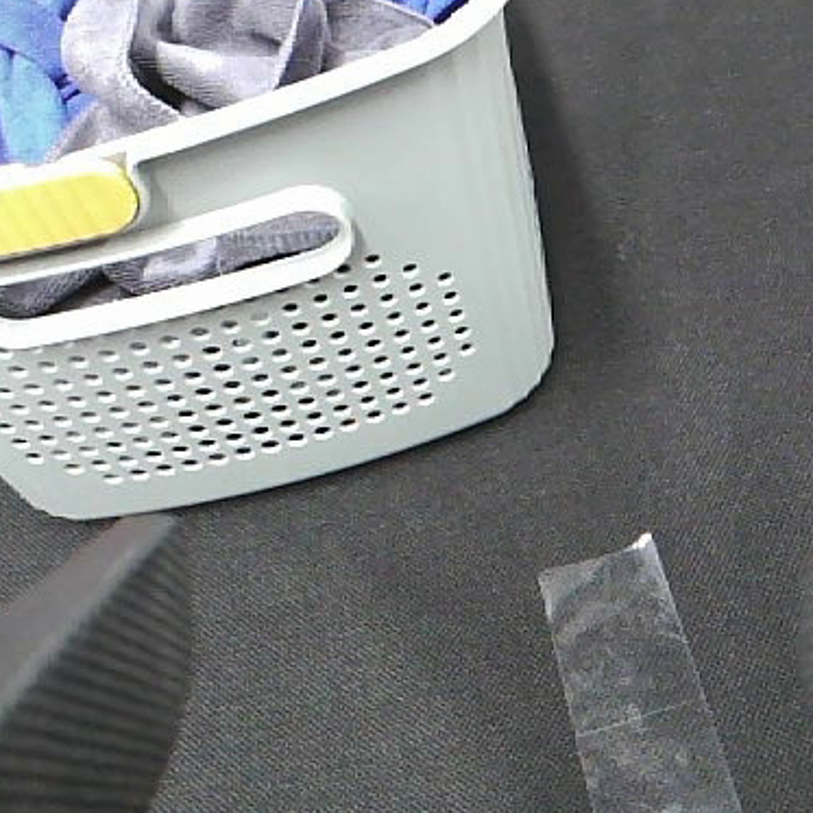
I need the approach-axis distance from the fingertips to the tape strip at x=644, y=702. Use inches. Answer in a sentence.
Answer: Looking down the gripper's axis, the fingertips are behind the tape strip at x=644, y=702 by 7.3 in.
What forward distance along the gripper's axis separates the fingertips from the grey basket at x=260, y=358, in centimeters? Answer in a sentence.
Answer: In the pointing direction, the distance still to close between the jaws and the grey basket at x=260, y=358 is 23.4 cm.
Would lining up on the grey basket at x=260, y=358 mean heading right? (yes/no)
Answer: No
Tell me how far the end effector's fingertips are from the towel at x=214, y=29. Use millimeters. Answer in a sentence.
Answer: Measured from the fingertips, the towel at x=214, y=29 is 417 mm away.
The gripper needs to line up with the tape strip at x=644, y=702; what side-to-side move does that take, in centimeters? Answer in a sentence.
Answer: Measured sideways from the fingers, the position of the tape strip at x=644, y=702 is 5.2 cm to the right.
